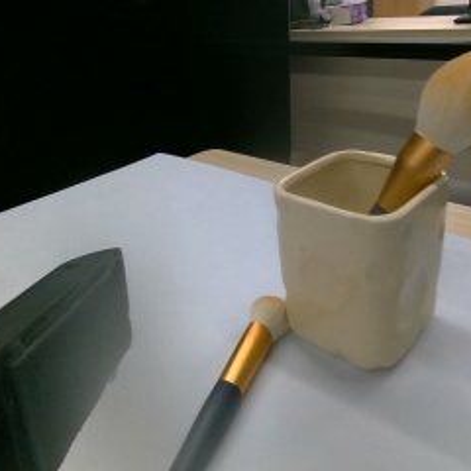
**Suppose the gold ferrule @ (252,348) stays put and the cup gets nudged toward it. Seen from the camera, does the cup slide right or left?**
Left

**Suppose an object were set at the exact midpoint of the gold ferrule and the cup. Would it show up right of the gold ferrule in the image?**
Yes

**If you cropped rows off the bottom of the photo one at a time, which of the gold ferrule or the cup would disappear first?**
The gold ferrule

